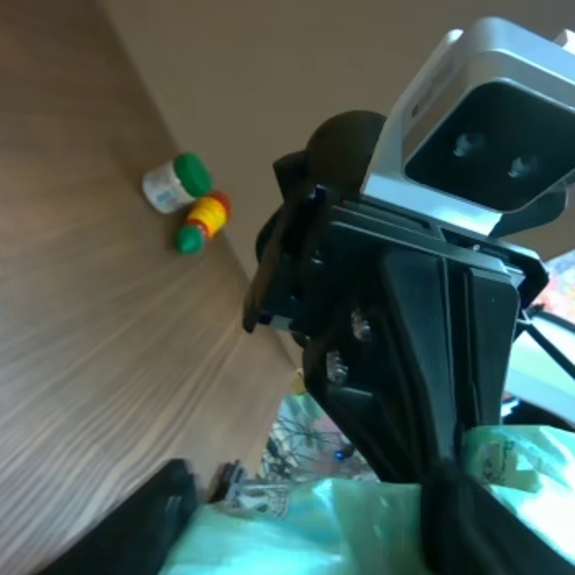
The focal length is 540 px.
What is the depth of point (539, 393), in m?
0.353
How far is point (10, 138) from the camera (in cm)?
54.9
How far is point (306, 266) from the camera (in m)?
0.170
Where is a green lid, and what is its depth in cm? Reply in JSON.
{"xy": [194, 178], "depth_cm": 76.6}
